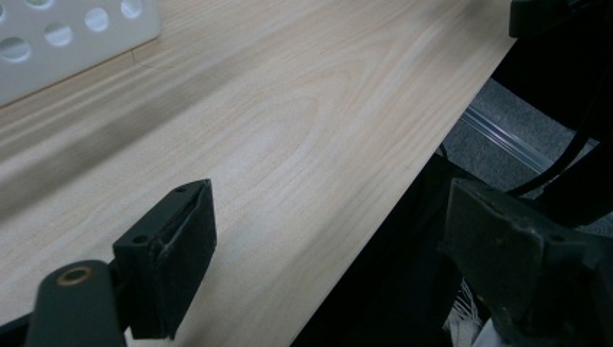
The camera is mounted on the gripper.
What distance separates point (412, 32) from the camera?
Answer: 0.209 m, roughly.
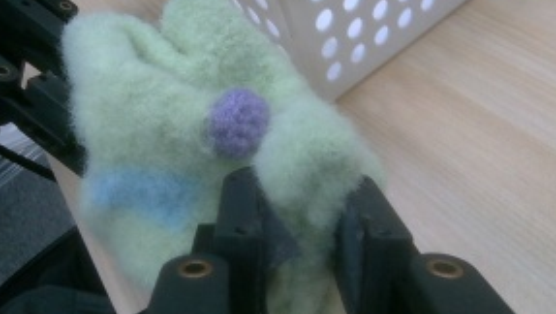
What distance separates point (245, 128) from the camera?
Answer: 0.089 m, roughly.
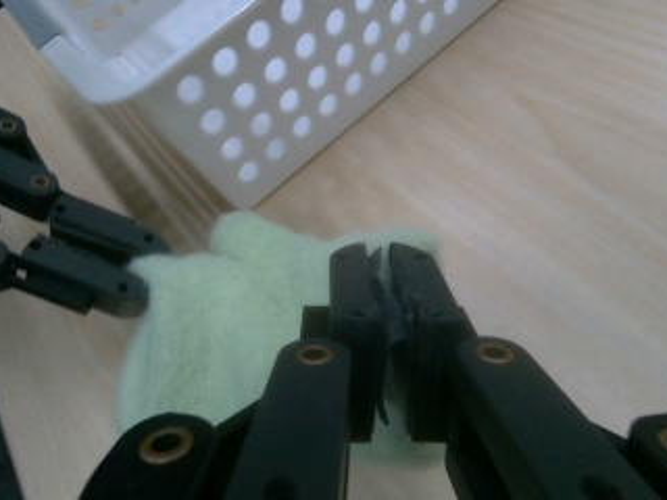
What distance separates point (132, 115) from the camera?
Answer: 0.273 m, roughly.
